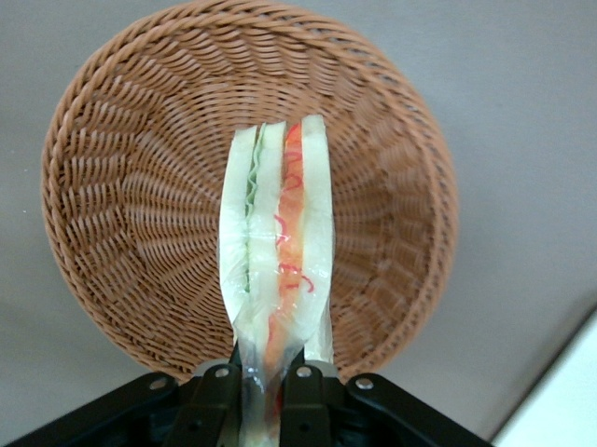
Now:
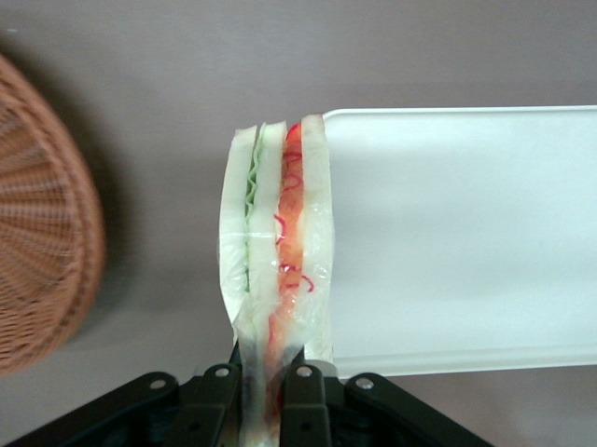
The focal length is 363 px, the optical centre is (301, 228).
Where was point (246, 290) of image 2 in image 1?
moved
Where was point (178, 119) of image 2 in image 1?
[504, 239]
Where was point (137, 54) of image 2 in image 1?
[509, 172]
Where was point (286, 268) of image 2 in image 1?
moved
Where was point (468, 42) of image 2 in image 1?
out of view
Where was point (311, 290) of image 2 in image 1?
moved
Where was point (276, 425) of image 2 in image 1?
moved
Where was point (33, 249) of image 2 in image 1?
hidden
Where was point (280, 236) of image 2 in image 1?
moved
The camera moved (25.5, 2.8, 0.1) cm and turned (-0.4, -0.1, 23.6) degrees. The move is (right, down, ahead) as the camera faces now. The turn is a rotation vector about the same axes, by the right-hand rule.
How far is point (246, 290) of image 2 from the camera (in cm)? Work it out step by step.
In image 1: it moved, so can't triangulate
Depth ~ 14.7 cm
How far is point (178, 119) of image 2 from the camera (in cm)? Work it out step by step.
In image 1: (504, 239)
Lens distortion: small
Without the rotation = (504, 239) rotated by (0.4, 0.1, -23.6) degrees = (492, 154)
Parallax in x = 492 - 178 = 314 px
Pixels from centre = 492 - 301 = 191 px
Depth = (focal length * move right - pixels from centre * move ahead) / parallax = (363 * 25.5 - 191 * 0.1) / 314 = (9256.5 - 19.1) / 314 = 9237.4 / 314 = 29.4 cm
